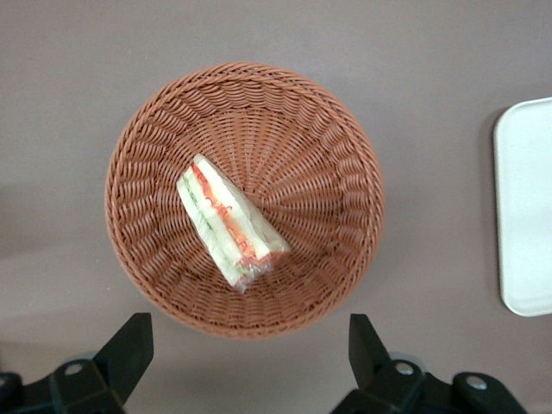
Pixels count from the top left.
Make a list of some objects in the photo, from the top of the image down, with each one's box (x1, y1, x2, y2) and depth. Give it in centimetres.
brown wicker basket: [105, 63, 384, 339], 37.9 cm
white plastic tray: [494, 97, 552, 317], 38.8 cm
wrapped sandwich: [177, 154, 290, 292], 29.4 cm

